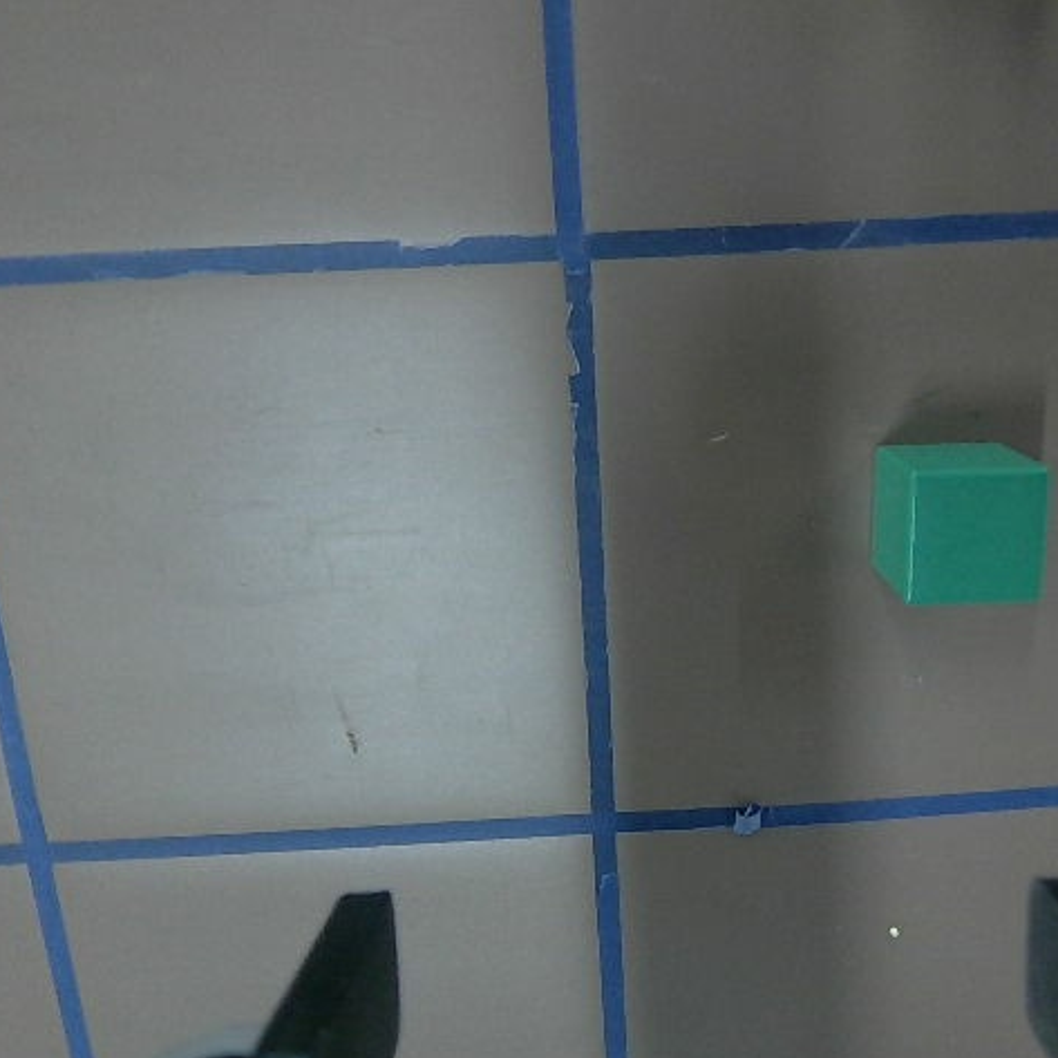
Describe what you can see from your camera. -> I'm looking at a flat greyish surface marked into a grid with strips of tape, some of it torn at the edges. A single cube sits on the right side, and a few small marks and specks are scattered on the surface. The dark tips of my gripper show at the bottom of the view.
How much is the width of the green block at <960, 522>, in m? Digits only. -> 0.063
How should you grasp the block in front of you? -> Center the open fingers over it and close them gently on two opposite flat sides.
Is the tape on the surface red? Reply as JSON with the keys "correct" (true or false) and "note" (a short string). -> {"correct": false, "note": "The tape on the surface is blue, not red."}
